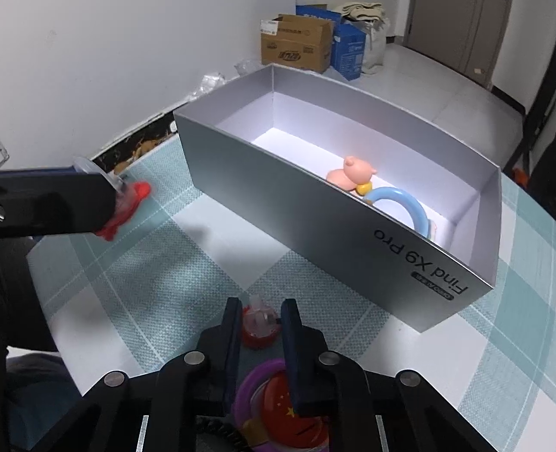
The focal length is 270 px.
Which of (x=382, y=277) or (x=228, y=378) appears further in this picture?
(x=382, y=277)

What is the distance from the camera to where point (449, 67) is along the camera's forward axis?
1645 mm

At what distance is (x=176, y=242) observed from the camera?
0.522 feet

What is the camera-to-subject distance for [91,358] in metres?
0.111

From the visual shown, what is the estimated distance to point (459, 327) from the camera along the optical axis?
127 millimetres

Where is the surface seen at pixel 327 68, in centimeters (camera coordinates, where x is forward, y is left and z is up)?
(101.6, -22.5, 69.4)

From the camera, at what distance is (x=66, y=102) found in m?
0.571

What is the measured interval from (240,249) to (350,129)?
117 millimetres

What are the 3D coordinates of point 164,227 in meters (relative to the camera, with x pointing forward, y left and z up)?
(0.165, 0.075, -0.001)

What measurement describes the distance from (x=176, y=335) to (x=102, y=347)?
0.049 meters

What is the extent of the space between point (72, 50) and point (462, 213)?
95.1 centimetres

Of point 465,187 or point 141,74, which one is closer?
point 465,187

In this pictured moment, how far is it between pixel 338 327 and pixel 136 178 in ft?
0.605

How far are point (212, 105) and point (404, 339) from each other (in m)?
0.182

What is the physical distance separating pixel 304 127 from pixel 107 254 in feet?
0.584

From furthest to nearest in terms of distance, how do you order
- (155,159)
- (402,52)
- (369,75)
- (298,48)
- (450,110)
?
1. (402,52)
2. (369,75)
3. (450,110)
4. (298,48)
5. (155,159)

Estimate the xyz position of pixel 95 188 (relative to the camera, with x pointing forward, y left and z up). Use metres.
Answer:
(0.066, 0.054, 0.012)

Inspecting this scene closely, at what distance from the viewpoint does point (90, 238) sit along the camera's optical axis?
0.159 m

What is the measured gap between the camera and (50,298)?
12.9 cm

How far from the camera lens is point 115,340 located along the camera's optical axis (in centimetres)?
11.9

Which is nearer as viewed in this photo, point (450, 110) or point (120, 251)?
point (120, 251)

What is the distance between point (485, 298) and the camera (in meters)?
0.137

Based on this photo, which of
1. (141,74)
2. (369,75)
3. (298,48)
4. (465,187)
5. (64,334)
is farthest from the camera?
(369,75)
